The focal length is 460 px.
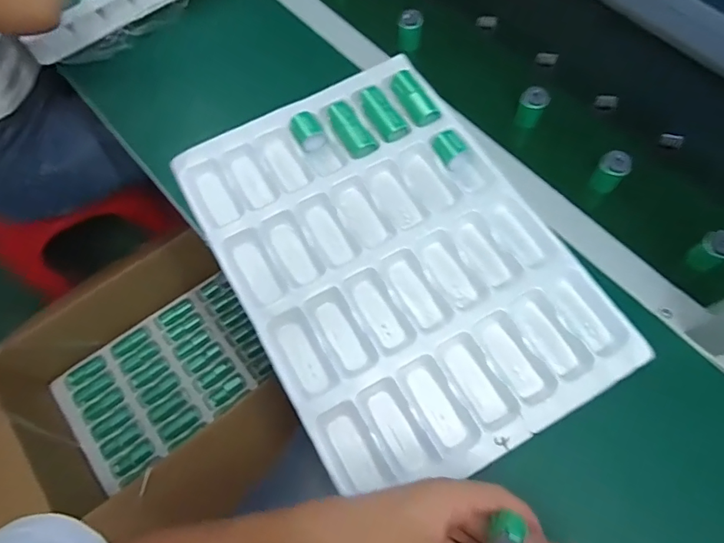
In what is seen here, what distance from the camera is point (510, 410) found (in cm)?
42.5

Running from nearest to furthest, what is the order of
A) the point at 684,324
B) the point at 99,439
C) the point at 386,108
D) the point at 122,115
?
the point at 684,324, the point at 386,108, the point at 122,115, the point at 99,439

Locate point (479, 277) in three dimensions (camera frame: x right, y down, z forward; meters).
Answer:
(0.126, 0.006, 0.488)

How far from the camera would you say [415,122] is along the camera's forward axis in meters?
0.55

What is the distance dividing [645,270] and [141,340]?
3.123 ft

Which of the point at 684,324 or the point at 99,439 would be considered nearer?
the point at 684,324

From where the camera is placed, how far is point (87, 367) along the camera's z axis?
3.231ft

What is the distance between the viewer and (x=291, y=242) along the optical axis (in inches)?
20.07

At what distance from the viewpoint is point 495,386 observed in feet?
1.43

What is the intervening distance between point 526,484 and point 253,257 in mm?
550

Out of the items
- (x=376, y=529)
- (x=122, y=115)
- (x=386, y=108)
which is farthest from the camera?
(x=122, y=115)

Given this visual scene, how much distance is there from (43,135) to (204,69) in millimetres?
273

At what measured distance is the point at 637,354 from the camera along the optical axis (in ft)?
1.40

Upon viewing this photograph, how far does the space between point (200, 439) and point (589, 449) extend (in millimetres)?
601

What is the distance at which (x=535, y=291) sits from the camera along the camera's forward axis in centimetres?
45.7

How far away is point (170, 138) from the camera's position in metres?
0.74

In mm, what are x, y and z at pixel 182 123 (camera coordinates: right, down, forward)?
(-284, -234, 742)

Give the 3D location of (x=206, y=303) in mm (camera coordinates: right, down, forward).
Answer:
(-348, 73, 1033)

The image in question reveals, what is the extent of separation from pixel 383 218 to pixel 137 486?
592 millimetres

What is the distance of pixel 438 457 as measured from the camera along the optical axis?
0.41 metres

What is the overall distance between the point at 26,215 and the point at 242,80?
0.43 metres

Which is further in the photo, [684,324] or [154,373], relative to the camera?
[154,373]

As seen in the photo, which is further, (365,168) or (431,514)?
(365,168)
